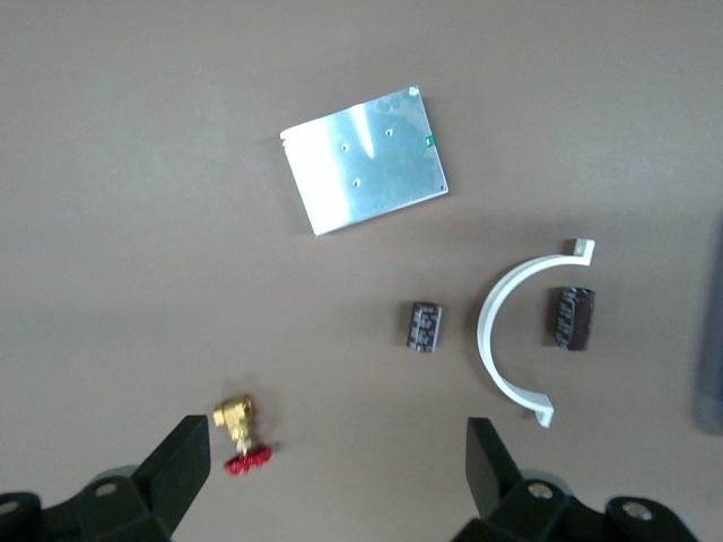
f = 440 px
How far sideways must you move the gripper to be aligned with the brown capacitor at (573, 317)?
right 217 mm
From the tips of the fingers, how far forward along the approach axis is the black capacitor at (424, 326)?
~273 mm
Could you work out how far sideways the hand needs to shift to line up with the black capacitor at (424, 326)?
right 69 mm
